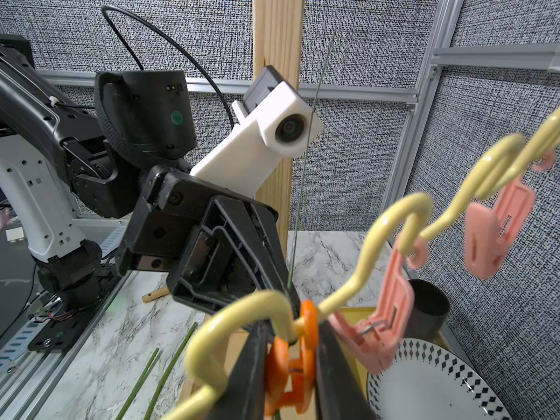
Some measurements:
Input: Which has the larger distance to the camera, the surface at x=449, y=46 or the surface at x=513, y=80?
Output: The surface at x=449, y=46
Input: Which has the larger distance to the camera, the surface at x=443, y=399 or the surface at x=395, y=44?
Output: The surface at x=395, y=44
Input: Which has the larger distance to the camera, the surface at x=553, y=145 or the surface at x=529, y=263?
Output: The surface at x=529, y=263
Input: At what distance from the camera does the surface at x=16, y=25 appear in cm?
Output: 55.8 cm
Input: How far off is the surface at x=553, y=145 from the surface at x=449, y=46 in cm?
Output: 64.0 cm
